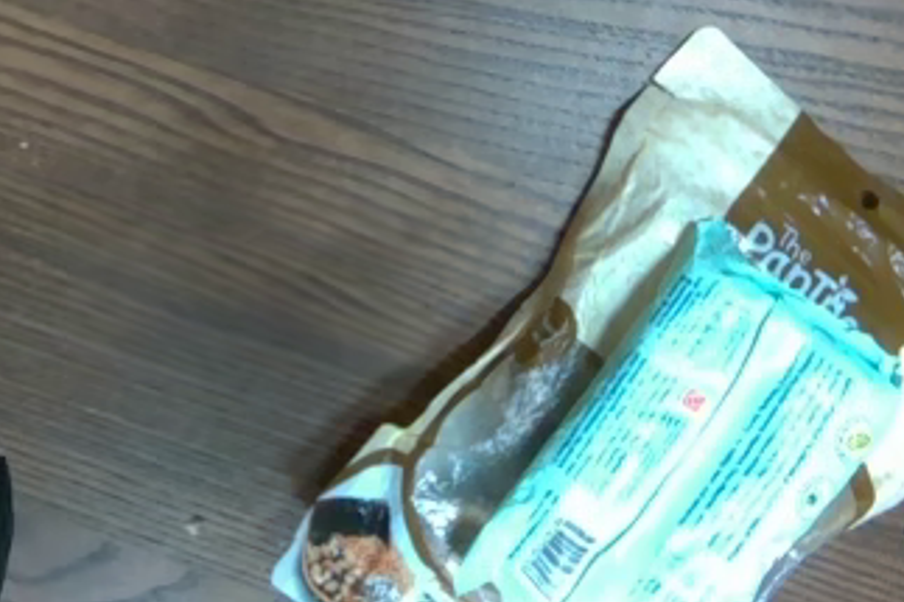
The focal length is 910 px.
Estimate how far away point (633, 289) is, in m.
0.274
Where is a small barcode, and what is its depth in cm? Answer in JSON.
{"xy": [558, 558], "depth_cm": 25.6}
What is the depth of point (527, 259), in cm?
30.2
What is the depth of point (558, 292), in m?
0.286
